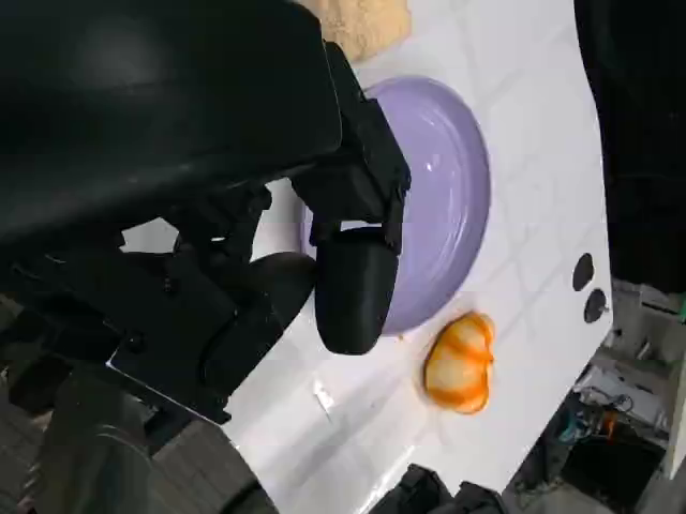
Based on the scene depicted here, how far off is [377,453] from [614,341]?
1.993 m

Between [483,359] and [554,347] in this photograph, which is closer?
[483,359]

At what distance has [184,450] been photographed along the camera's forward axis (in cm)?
105.3

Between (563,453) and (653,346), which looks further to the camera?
(653,346)

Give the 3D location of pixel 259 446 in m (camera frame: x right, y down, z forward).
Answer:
(-0.067, 0.142, 0.317)

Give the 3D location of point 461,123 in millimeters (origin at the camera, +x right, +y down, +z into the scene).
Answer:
(94, -113, 351)

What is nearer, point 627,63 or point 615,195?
point 627,63

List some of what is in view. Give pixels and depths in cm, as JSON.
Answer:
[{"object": "plate", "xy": [450, 203], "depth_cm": 38.1}]

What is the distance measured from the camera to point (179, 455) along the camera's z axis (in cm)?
104.8

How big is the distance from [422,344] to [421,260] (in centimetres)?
8.9

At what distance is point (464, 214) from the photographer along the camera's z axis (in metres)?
0.387

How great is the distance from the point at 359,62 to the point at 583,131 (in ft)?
1.172

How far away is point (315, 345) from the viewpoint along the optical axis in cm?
32.9

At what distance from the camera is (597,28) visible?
69.3cm

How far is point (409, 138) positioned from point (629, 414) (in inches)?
80.50

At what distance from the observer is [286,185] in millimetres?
283

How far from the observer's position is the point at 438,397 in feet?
1.351

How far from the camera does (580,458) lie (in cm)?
193.3
